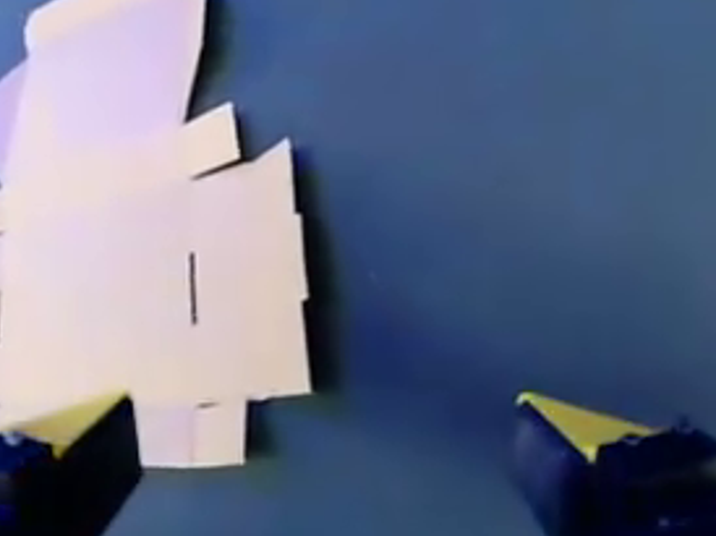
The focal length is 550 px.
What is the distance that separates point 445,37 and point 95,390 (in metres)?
0.317

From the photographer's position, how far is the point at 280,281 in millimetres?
303

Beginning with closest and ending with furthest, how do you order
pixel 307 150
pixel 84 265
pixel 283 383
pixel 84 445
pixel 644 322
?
pixel 84 445 < pixel 644 322 < pixel 283 383 < pixel 307 150 < pixel 84 265

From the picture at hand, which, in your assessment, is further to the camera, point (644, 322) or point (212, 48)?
point (212, 48)

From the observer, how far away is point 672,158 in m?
0.258

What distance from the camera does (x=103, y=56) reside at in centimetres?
38.6

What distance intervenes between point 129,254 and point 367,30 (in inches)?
8.38

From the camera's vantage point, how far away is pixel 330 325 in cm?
29.3

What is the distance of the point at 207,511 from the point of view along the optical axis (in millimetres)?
291

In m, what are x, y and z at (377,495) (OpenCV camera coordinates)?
(0.012, 0.119, 0.268)

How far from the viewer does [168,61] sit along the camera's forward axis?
1.189ft

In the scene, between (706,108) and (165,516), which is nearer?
(706,108)

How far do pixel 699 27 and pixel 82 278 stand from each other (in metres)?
0.436

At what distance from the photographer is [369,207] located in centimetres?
30.0

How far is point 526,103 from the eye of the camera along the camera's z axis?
287 mm

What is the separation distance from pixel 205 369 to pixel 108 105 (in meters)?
0.216

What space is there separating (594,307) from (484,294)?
5.7 cm

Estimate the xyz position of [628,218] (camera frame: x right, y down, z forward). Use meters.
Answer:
(0.141, -0.022, 0.260)

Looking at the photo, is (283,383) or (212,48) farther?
(212,48)

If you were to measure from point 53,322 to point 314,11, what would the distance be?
0.286m

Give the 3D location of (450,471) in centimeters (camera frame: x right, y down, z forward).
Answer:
(4.7, 10.4, 26.1)

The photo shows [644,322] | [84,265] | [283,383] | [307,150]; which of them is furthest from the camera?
[84,265]

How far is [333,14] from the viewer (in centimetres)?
33.3
